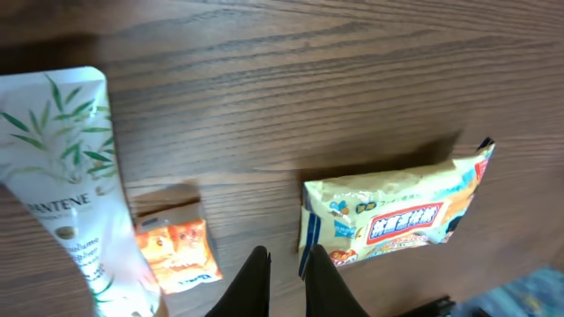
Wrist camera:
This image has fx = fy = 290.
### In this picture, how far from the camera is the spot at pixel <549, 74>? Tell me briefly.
The range from the camera to the spot at pixel <549, 74> is 347 mm.

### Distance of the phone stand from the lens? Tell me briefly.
I'd need a view that shows the phone stand, and this one doesn't.

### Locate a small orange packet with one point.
<174, 251>

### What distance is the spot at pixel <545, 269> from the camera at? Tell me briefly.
The spot at pixel <545, 269> has a depth from the camera of 790 mm.

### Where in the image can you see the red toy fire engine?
I can't answer that: there isn't a red toy fire engine in the photo.

